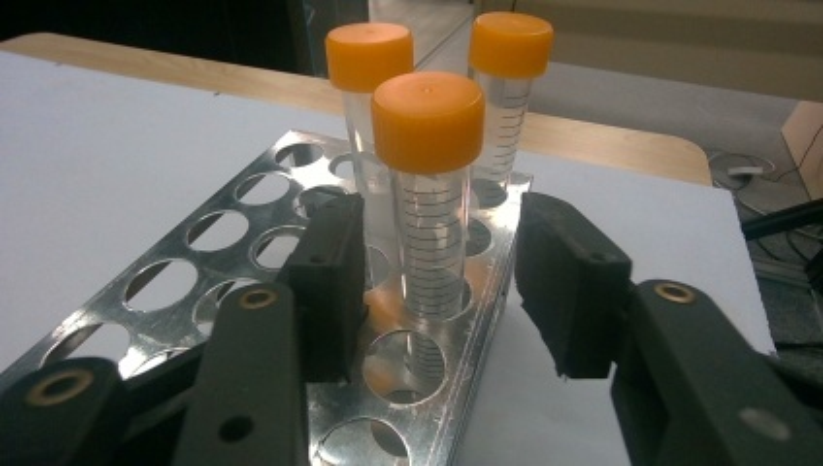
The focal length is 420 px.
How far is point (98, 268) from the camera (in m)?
0.219
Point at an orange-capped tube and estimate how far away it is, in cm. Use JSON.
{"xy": [427, 103], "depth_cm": 7.3}
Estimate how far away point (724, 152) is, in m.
1.588
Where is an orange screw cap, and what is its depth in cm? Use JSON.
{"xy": [369, 47], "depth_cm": 9.4}
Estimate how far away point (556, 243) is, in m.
0.081
